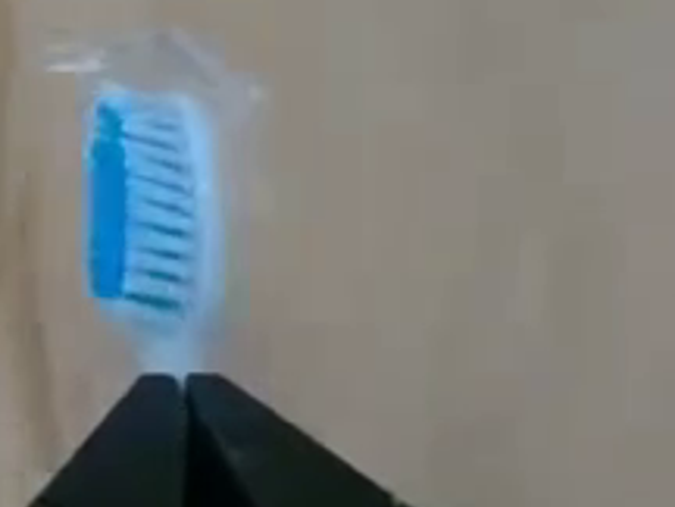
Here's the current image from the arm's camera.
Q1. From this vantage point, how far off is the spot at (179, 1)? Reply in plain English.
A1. Somewhere near 0.175 m.

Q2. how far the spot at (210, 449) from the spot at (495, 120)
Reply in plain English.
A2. Best guess: 0.085 m.

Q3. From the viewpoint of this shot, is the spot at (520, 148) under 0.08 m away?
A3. Nope

